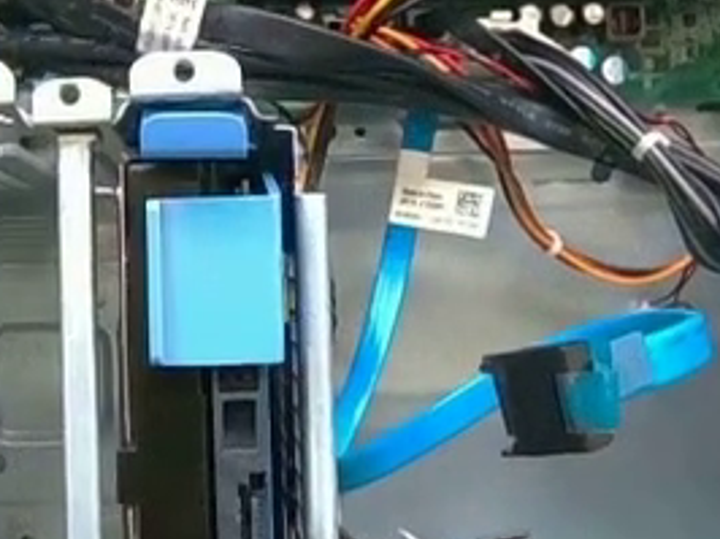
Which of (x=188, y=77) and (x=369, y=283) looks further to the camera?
(x=369, y=283)

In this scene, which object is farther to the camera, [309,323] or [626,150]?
[626,150]

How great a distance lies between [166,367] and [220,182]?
0.031 metres

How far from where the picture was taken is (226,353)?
0.167 m

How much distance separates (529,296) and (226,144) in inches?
7.46

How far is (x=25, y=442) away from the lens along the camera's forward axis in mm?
312

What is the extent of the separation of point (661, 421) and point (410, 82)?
0.151 metres

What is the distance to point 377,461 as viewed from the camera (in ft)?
0.740

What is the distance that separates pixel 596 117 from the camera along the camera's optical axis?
0.256 metres

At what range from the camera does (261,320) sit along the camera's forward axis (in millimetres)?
168

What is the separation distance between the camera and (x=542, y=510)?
33.6 cm

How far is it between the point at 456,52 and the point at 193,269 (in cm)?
11.7

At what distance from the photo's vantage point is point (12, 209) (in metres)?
0.309

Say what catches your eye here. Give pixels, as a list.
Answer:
- blue flat disk wire (542,394)

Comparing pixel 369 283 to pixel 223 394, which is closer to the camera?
pixel 223 394

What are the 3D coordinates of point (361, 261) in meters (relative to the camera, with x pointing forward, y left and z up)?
(0.325, 0.000, 0.003)

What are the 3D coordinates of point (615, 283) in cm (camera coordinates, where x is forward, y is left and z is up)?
(31.7, -7.1, -0.4)

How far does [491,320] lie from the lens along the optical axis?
0.334 metres
